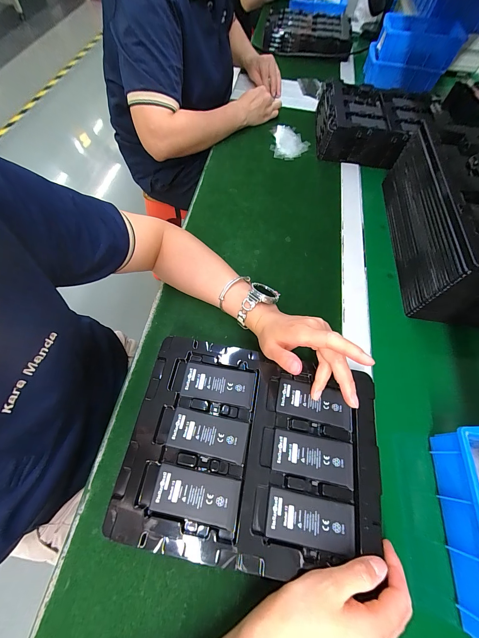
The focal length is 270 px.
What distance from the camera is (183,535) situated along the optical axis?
0.863ft

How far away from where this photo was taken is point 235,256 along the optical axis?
1.559 feet

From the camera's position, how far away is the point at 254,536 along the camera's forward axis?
268 millimetres

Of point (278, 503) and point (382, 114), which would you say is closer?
point (278, 503)

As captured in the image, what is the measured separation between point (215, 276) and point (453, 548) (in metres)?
0.418

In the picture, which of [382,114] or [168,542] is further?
[382,114]

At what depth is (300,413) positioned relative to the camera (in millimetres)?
327

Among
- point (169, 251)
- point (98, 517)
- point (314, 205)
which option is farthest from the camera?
point (314, 205)

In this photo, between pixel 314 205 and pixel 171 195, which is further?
pixel 171 195

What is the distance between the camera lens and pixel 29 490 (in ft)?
0.790

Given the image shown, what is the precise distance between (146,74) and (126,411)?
23.01 inches

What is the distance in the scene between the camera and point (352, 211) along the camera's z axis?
0.555m

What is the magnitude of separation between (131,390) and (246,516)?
7.98 inches

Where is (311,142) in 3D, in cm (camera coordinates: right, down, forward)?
(17.4, -42.9, 64.7)

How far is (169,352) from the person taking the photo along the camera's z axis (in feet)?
1.128

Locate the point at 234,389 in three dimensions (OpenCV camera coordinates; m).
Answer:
(-0.006, 0.087, 0.333)

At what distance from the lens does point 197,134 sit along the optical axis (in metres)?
0.561

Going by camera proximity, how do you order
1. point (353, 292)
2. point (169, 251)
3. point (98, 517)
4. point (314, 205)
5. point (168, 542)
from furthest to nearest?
point (314, 205) > point (353, 292) > point (169, 251) > point (98, 517) > point (168, 542)

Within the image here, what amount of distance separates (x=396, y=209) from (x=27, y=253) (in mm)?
579

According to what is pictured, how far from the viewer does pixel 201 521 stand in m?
0.270

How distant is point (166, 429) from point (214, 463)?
66 mm

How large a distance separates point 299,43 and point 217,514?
1306mm

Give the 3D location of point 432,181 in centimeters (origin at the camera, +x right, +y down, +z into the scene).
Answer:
(31.3, -22.5, 44.4)
